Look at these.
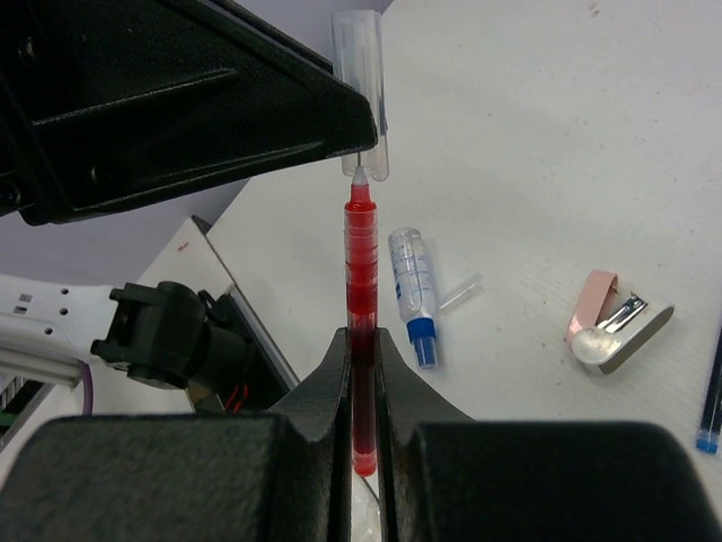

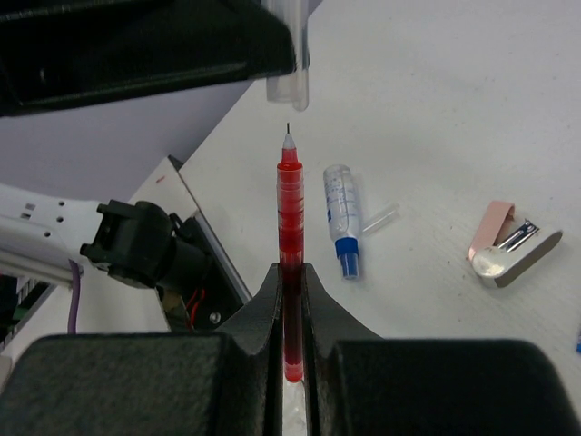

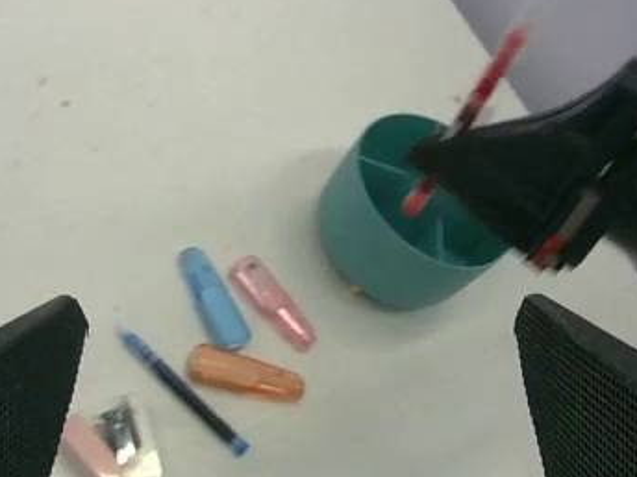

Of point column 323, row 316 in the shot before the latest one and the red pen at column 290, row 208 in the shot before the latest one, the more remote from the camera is the red pen at column 290, row 208 in the shot before the latest one.
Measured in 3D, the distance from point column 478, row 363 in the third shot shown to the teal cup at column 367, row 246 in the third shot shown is 15.9 cm.
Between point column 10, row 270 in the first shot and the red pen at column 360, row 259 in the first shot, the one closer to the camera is the red pen at column 360, row 259 in the first shot.
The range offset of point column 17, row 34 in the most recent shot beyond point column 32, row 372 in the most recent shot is 46.8 cm.
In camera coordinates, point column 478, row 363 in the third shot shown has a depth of 61.9 cm.
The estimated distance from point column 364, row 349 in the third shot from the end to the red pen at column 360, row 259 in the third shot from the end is 2.8 cm.
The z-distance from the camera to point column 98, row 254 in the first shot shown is 63.1 cm.
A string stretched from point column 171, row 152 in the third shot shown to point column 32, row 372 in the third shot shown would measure 48.7 cm.
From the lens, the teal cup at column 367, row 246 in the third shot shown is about 54.8 cm away.
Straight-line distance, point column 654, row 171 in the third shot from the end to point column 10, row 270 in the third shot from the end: 73.3 cm.
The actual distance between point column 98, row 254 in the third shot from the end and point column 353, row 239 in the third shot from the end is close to 63.7 cm.
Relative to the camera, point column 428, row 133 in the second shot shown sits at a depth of 37.7 cm.
